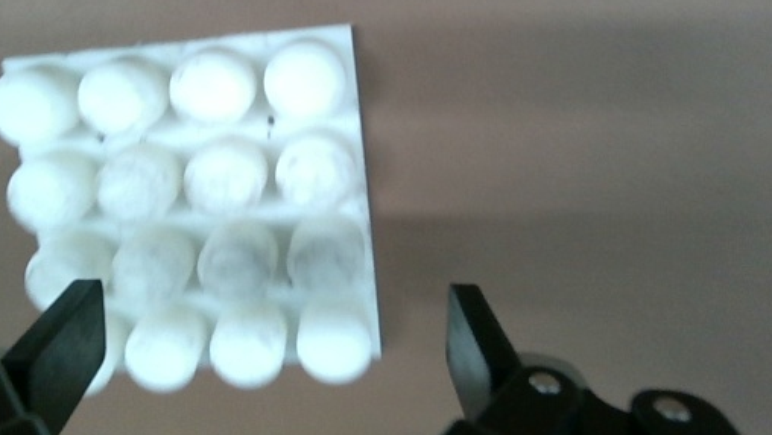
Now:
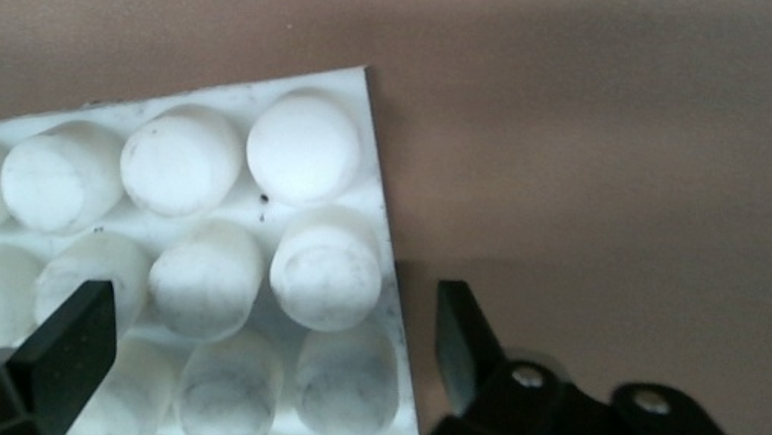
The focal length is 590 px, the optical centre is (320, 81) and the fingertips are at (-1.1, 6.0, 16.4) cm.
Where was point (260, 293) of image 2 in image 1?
[266, 187]
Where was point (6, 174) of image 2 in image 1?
[82, 89]
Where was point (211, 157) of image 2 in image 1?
[237, 83]
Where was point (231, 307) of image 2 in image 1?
[246, 196]
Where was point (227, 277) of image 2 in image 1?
[243, 173]
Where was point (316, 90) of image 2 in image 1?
[315, 39]
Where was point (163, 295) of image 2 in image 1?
[196, 184]
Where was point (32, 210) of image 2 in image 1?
[101, 117]
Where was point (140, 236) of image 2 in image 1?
[175, 146]
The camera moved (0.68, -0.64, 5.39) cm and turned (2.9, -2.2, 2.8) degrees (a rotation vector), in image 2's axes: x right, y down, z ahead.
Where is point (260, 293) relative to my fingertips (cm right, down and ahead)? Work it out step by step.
Same point in image 1: (266, 187)
Lens distortion: small
Without the rotation = (266, 187) rotated by (-2.9, 2.2, -2.8) degrees = (294, 220)
Parallax in y = 220 - 293 = -73 px
Pixels from centre = 220 - 81 = 139 px
Depth = (focal length * move down - pixels from centre * move ahead) / parallax = (590 * (-0.64) - 139 * 5.39) / (-73) = (-377.6 - 749.21) / (-73) = -1126.81 / (-73) = 15.4 cm
Right of the camera = (x - centre x) * depth / focal length = (260 - 320) * 15.4 / 590 = -1.6 cm
Down from the camera = (y - centre y) * depth / focal length = (293 - 81) * 15.4 / 590 = 5.5 cm
Offset = (right, down, depth) - fingertips = (-1.6, 5.5, 15.4) - (-1.1, 6.0, 16.4) = (-0.5, -0.5, -1.0) cm
Between the fingers? yes
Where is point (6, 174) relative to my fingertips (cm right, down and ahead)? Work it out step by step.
Same point in image 1: (82, 89)
Lens distortion: small
Without the rotation = (82, 89) rotated by (-2.9, 2.2, -2.8) degrees = (109, 130)
Parallax in x = 109 - 6 = 103 px
Pixels from centre = 109 - 320 = -211 px
Depth = (focal length * move right - pixels from centre * move ahead) / parallax = (590 * 0.68 - (-211) * 5.39) / 103 = (401.2 - (-1137.29)) / 103 = 1538.49 / 103 = 14.9 cm
Right of the camera = (x - centre x) * depth / focal length = (6 - 320) * 14.9 / 590 = -7.9 cm
Down from the camera = (y - centre y) * depth / focal length = (174 - 81) * 14.9 / 590 = 2.3 cm
Offset = (right, down, depth) - fingertips = (-7.9, 2.3, 14.9) - (-1.1, 6.0, 16.4) = (-6.8, -3.7, -1.5) cm
Between the fingers? no
